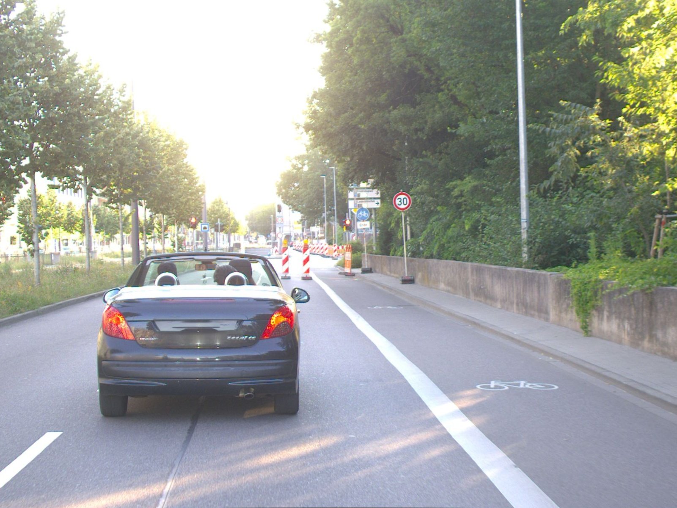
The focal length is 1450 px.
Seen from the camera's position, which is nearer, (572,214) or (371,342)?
(371,342)

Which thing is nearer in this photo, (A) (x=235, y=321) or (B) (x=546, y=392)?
(A) (x=235, y=321)

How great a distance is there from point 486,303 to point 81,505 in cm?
2267

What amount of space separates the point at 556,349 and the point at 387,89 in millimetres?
31315

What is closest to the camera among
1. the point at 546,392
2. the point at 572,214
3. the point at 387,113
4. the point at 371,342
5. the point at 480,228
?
the point at 546,392

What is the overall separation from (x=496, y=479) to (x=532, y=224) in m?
21.7

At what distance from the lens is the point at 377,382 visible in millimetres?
15143

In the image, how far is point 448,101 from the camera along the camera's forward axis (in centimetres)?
4513

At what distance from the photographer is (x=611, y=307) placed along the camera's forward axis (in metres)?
19.3

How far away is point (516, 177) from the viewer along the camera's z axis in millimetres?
34211

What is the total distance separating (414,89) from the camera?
50.6 meters

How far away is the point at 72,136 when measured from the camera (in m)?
37.1

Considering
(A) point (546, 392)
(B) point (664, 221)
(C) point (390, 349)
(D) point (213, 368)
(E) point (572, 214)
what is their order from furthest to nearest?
(E) point (572, 214)
(B) point (664, 221)
(C) point (390, 349)
(A) point (546, 392)
(D) point (213, 368)

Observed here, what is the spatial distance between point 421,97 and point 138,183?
12717 millimetres

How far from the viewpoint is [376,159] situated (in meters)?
60.9

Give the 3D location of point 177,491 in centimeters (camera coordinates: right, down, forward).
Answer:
(-97, 142, 872)

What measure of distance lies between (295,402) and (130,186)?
46.9m

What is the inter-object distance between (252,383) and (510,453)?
2207 mm

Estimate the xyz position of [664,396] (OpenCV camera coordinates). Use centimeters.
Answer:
(293, 127, 1303)

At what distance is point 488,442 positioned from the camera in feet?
35.2

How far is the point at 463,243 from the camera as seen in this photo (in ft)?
129

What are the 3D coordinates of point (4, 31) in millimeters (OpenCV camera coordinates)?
(-6269, -4137, 27200)

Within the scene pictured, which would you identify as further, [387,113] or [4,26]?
[387,113]
